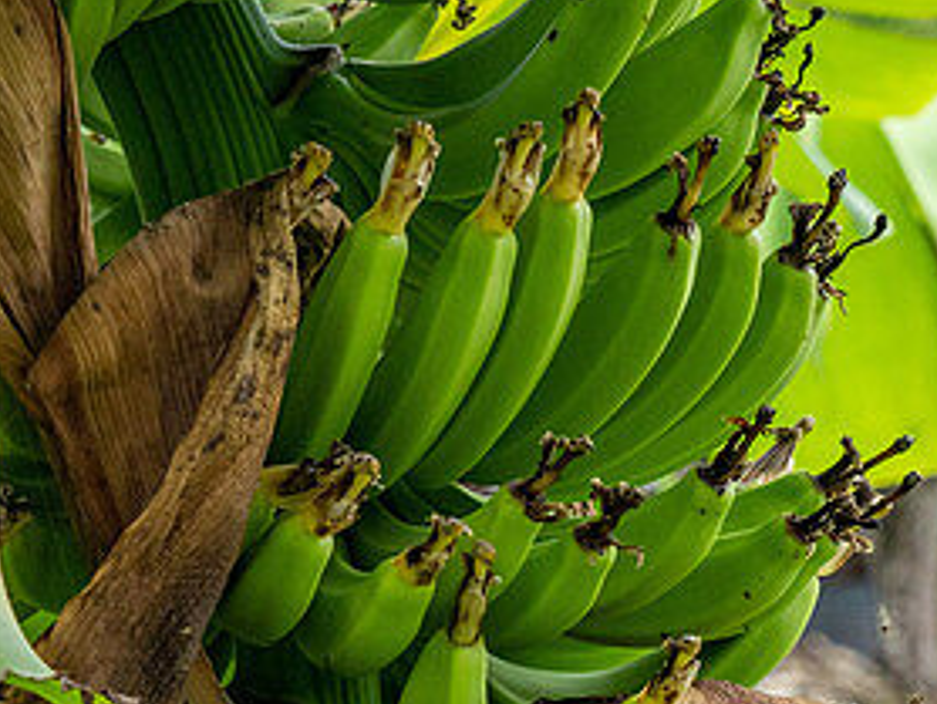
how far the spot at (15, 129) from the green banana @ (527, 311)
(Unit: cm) 23.1
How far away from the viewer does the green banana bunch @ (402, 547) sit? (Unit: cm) 166.9
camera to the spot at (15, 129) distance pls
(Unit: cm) 155.9
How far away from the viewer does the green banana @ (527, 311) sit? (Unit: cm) 170.9
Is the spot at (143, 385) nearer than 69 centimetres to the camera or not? no
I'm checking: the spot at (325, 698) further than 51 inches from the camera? yes
